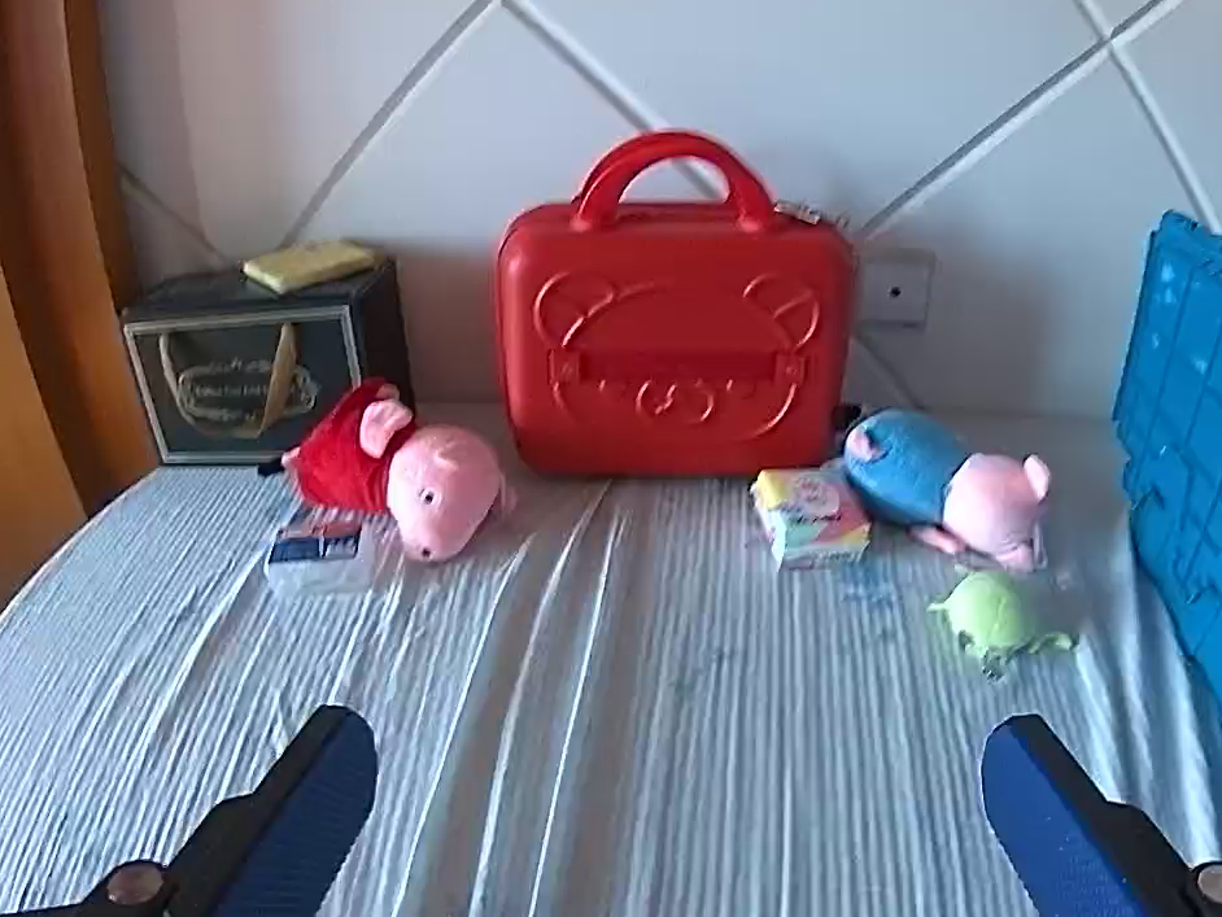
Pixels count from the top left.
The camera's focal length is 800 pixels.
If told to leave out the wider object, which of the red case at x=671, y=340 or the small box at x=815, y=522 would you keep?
The small box.
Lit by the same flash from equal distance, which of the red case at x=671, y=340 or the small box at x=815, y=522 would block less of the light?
The small box.
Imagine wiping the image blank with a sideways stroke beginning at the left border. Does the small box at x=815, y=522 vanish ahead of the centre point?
No.
